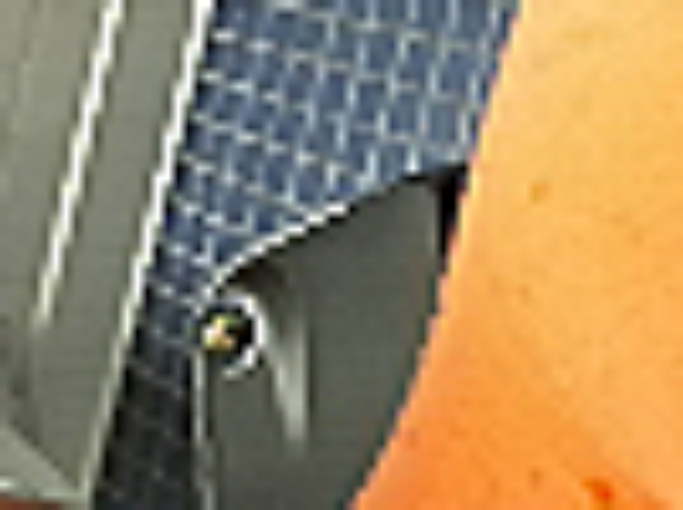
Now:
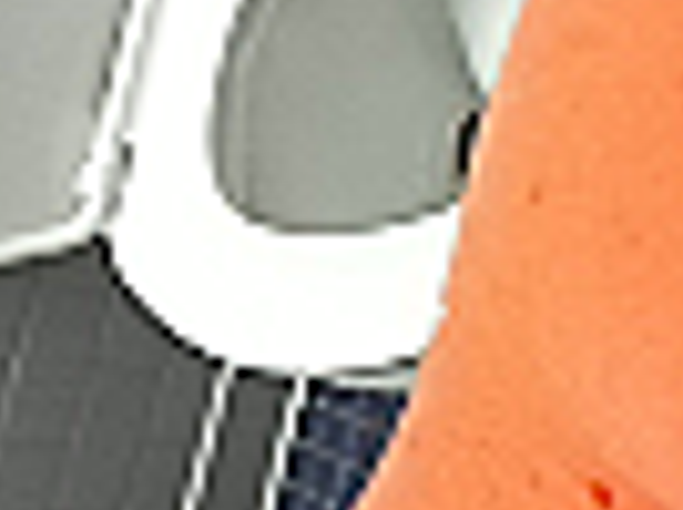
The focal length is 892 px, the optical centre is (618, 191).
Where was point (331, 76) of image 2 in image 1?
out of view
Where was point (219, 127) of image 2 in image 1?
out of view
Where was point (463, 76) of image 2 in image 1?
out of view
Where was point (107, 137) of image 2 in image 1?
out of view
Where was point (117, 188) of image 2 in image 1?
out of view
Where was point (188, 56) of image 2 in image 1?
out of view
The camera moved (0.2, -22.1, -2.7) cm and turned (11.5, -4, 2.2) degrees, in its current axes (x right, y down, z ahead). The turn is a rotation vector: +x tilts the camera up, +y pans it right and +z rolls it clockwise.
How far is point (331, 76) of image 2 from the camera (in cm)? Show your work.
In image 1: out of view, so can't triangulate
Estimated depth ≈ 70.8 cm
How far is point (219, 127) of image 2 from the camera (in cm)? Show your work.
In image 1: out of view, so can't triangulate
Estimated depth ≈ 61.3 cm
